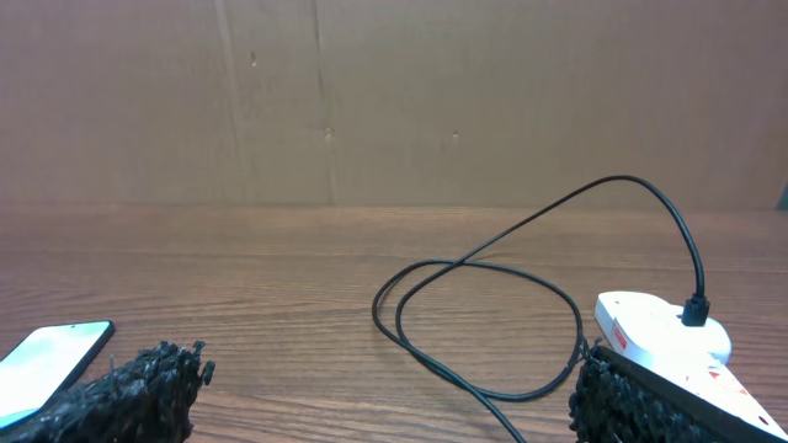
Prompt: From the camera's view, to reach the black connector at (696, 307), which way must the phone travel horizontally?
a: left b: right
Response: b

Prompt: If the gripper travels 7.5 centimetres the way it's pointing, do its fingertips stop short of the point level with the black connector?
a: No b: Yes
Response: b

